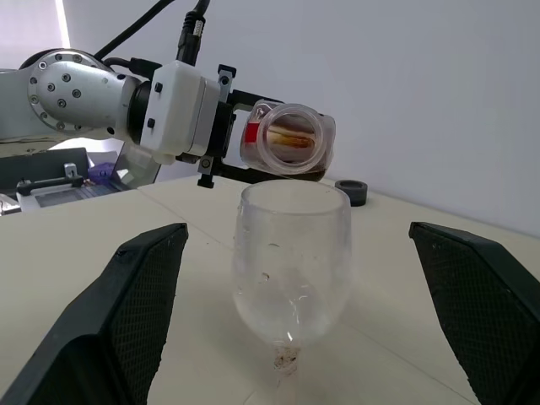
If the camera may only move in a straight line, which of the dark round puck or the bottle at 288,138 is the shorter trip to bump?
the bottle
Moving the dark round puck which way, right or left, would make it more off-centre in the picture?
right
